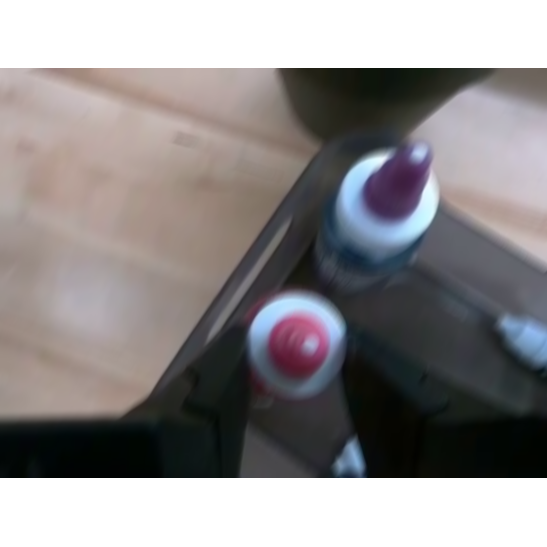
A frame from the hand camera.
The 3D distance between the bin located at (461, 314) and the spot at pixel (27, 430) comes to 20.2 cm.
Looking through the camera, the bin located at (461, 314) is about 19.6 cm away.
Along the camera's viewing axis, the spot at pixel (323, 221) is 12.4 cm out.
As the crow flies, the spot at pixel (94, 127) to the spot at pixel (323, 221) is 17.0 cm.
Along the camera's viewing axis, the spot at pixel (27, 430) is 3.3 cm out.
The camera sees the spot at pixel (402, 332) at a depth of 19.5 cm.
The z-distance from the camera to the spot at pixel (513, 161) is 20.5 cm.
